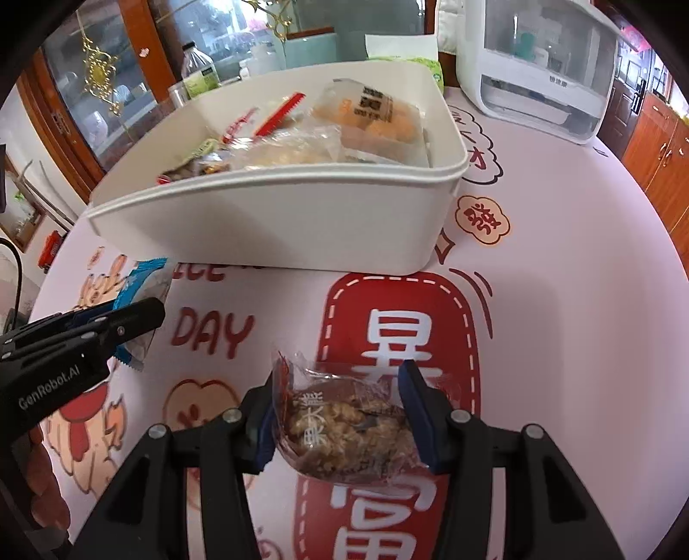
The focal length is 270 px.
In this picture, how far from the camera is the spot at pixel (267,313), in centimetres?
Around 16.7 centimetres.
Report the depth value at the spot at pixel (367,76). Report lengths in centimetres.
Around 21.9 centimetres.
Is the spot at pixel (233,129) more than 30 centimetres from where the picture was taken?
No.
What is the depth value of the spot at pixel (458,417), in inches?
Around 2.8 inches.
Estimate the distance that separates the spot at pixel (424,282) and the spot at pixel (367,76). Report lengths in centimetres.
Around 24.7 centimetres.
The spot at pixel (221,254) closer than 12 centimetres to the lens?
No.
